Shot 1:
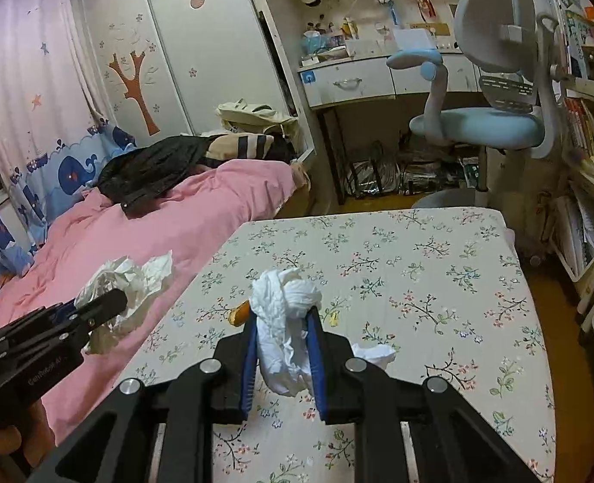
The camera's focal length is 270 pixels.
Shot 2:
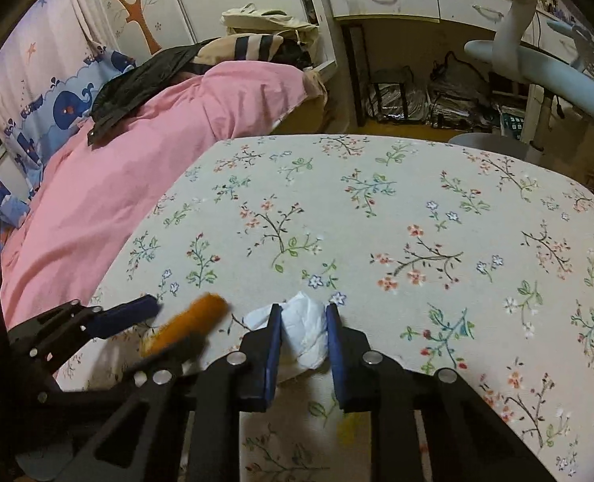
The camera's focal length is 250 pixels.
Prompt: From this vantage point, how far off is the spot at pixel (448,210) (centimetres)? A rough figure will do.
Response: Approximately 16 centimeters.

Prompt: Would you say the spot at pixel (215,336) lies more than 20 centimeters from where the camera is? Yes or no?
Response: No.

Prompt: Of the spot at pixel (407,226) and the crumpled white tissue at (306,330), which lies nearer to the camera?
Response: The crumpled white tissue at (306,330).

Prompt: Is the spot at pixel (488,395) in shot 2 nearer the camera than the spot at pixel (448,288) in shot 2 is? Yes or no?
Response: Yes.

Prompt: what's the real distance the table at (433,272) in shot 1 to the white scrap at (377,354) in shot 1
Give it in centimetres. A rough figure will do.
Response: Approximately 23 centimeters.

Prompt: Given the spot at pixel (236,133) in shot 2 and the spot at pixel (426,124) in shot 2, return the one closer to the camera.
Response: The spot at pixel (236,133) in shot 2.

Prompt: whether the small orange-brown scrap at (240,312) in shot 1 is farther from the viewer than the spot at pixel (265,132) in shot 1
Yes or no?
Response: No.

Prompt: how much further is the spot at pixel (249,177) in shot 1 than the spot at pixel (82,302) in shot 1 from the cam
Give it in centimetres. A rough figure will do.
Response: Approximately 57 centimeters.

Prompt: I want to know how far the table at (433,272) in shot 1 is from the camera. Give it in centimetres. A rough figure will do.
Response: Approximately 31 centimeters.

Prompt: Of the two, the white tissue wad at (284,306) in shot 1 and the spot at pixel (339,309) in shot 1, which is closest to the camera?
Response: The white tissue wad at (284,306) in shot 1.

